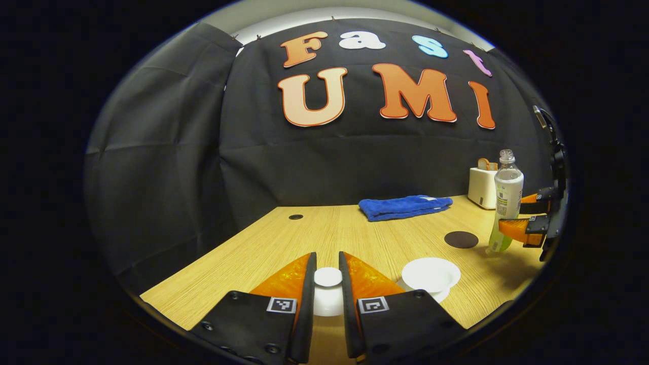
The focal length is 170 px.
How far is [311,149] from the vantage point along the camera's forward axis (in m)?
0.64

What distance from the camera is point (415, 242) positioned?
33.4 centimetres

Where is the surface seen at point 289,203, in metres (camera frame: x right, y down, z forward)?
(-0.160, 0.090, 0.711)

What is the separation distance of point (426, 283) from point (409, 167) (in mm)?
556

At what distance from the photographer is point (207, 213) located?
1.661 feet

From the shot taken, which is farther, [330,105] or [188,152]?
[330,105]

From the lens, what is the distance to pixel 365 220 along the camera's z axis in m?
0.52

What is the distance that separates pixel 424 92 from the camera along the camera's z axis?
1.564ft

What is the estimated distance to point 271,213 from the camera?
2.120 ft

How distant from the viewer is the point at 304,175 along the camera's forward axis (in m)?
0.67

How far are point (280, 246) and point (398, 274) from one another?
288 mm

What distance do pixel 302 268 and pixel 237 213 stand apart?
694mm

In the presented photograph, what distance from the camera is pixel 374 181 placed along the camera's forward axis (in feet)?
2.09

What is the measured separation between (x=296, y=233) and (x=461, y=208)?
0.61m

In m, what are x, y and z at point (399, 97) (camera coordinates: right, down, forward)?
(0.304, -0.410, 0.517)

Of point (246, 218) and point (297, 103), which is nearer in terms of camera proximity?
point (297, 103)

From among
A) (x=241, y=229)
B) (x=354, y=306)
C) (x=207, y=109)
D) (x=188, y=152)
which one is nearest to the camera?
(x=354, y=306)

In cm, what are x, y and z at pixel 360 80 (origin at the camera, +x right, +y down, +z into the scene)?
(14.7, -49.6, 53.2)

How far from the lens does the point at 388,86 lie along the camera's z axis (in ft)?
1.68

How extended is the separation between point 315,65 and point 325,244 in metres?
0.80

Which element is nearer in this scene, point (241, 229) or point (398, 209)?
point (398, 209)

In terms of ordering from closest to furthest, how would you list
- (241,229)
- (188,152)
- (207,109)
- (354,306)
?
(354,306) → (188,152) → (207,109) → (241,229)

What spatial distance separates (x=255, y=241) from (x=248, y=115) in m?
0.59
